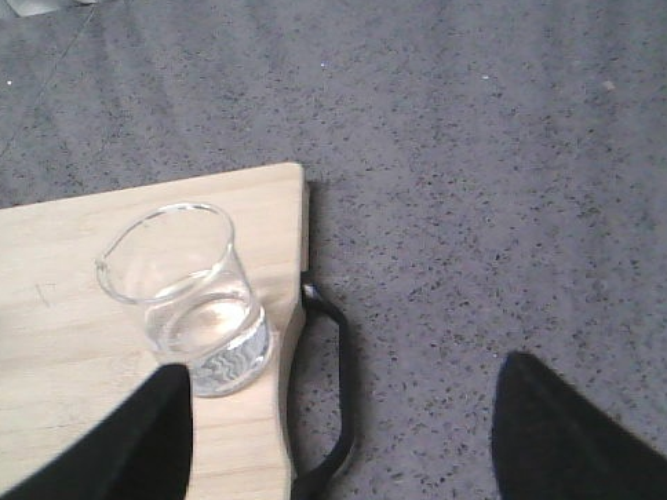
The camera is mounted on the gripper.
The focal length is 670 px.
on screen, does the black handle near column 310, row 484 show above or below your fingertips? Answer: below
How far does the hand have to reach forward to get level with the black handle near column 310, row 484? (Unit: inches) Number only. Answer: 3.3
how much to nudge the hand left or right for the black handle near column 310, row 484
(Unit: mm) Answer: 12 to the left
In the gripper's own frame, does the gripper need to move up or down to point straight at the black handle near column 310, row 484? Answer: down
